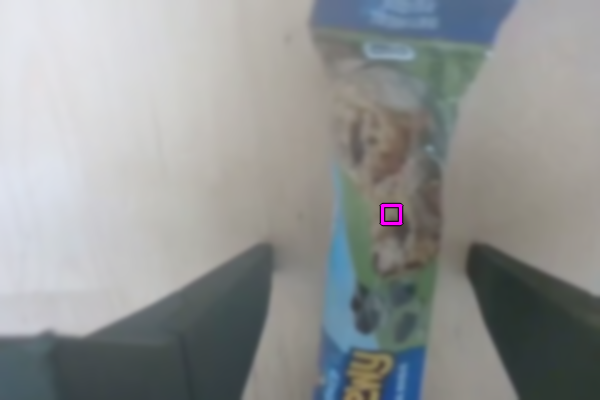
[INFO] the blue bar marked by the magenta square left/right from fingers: 0.1 cm to the right
